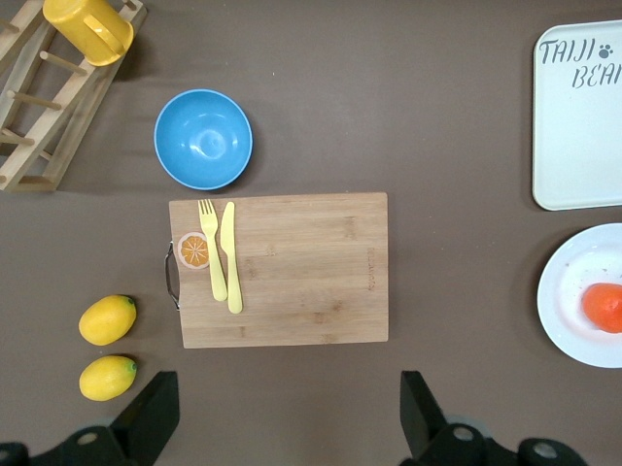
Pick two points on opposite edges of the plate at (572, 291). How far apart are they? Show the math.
Actual size ≈ 21.0 cm
Edge pixels: (579, 232), (579, 361)
Size in pixels = 361 − 232 = 129 px
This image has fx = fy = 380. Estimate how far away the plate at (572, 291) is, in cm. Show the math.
Distance from the camera = focal length × actual size ÷ size in pixels = 380 × 21.0 ÷ 129 = 61.9 cm
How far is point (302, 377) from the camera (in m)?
0.623
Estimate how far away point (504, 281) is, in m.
0.603
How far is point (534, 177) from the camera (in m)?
0.574
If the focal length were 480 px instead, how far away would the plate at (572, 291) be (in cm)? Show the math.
Distance from the camera = focal length × actual size ÷ size in pixels = 480 × 21.0 ÷ 129 = 78.1 cm
